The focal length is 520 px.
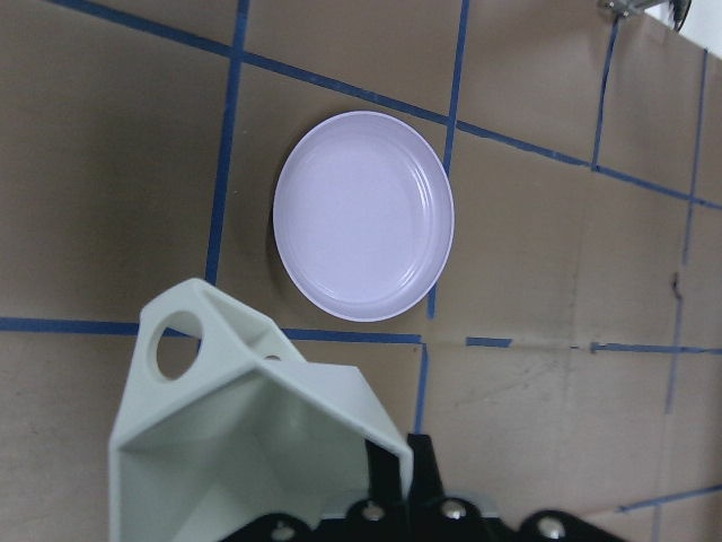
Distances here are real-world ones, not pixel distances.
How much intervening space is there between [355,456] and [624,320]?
0.68 metres

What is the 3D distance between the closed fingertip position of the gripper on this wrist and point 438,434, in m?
0.45

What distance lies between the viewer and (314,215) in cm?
48.4

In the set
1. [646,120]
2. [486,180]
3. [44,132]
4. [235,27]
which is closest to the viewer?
[44,132]

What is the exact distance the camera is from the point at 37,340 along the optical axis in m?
0.39

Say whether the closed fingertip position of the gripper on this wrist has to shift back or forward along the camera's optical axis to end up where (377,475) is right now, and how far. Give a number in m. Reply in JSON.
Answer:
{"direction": "back", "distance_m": 0.029}

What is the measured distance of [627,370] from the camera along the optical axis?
0.76m

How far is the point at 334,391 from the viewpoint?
0.504 ft

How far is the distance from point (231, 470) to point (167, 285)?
0.924ft

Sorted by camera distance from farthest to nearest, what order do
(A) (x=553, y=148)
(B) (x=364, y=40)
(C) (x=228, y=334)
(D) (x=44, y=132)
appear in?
(A) (x=553, y=148) → (B) (x=364, y=40) → (D) (x=44, y=132) → (C) (x=228, y=334)

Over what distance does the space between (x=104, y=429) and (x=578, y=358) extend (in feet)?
1.86

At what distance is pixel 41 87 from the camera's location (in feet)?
1.24

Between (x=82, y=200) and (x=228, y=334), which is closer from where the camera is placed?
(x=228, y=334)

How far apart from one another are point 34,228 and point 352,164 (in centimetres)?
26.9

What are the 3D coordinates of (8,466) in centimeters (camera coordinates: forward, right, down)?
(38.3, -26.4, 14.5)

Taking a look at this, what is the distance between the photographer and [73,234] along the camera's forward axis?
394 millimetres

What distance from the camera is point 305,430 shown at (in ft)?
0.62

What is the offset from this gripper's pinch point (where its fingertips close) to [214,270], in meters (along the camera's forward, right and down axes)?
(0.288, -0.141, -0.058)

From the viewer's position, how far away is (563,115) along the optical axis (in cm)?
65.2

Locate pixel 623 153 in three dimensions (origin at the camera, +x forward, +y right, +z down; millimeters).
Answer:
(717, 354, -161)

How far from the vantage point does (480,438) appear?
2.028ft

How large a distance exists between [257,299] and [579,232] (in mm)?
439

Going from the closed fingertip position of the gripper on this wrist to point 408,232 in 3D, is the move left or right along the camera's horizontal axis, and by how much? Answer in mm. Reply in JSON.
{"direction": "right", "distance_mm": 33}

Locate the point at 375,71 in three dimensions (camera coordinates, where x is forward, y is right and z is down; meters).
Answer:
(0.514, 0.009, -0.195)

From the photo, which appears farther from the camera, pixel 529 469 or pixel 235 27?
pixel 529 469

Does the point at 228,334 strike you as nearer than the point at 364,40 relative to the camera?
Yes

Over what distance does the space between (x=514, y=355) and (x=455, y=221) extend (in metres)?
0.19
